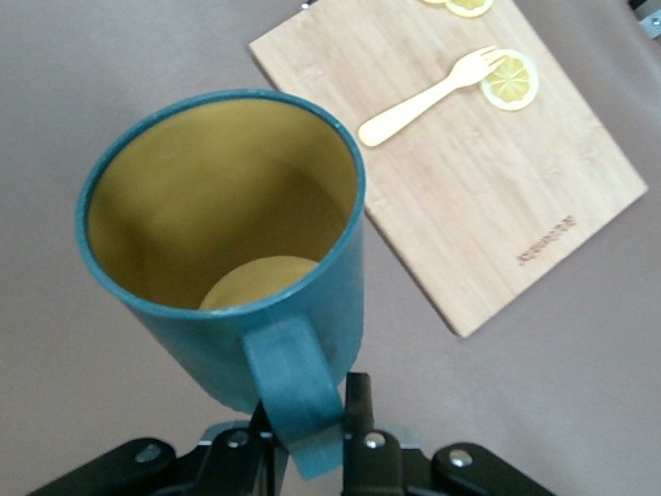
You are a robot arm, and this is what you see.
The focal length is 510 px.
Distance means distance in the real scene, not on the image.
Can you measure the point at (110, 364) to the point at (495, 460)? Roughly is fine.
40 cm
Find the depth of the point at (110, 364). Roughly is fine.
44 cm
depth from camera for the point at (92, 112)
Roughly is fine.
45 cm
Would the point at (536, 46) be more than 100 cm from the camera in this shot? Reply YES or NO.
NO
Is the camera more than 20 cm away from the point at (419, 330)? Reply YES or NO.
YES
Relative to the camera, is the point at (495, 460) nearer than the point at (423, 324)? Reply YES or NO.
YES
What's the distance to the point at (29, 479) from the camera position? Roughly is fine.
43 cm
